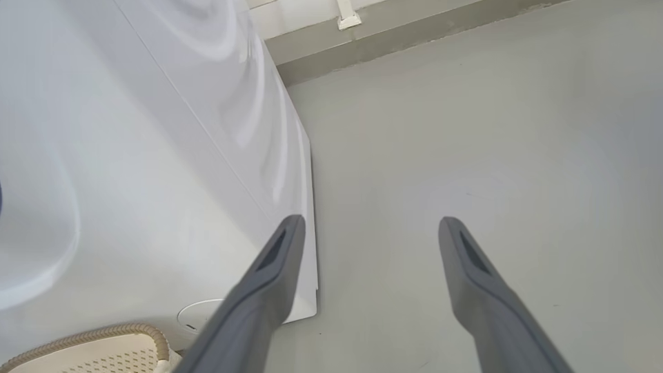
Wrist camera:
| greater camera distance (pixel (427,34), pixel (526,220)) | Pixel (427,34) |
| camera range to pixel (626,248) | 39.4 centimeters |
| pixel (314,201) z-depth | 64.5 centimeters |
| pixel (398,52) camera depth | 94.2 centimeters |
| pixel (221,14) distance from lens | 42.2 centimeters |
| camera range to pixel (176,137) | 26.6 centimeters |
